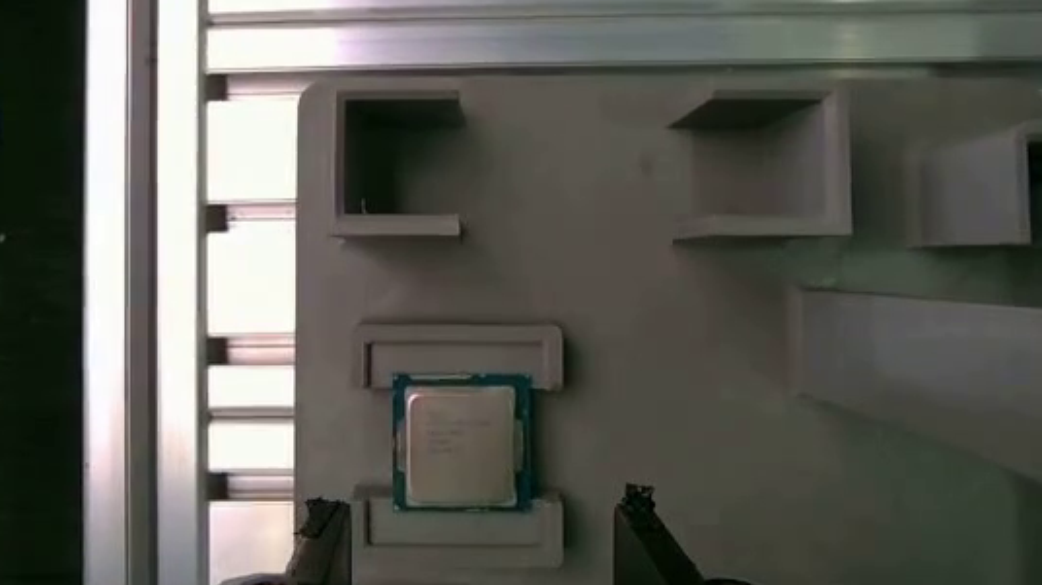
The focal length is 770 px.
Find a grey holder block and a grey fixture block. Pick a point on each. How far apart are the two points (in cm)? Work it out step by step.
Grey holder block: at (770, 146), depth ~ 21.5 cm
Grey fixture block: at (959, 374), depth ~ 14.8 cm
Gap in the image plane ~ 5.1 cm
Depth gap = 21.5 - 14.8 = 6.7 cm
Total distance = sqrt(gap in the image plane**2 + depth gap**2) = sqrt(5.1**2 + 6.7**2) = 8.4 cm
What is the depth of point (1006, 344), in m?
0.135
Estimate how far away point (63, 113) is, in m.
1.104
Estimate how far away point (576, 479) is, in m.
0.219
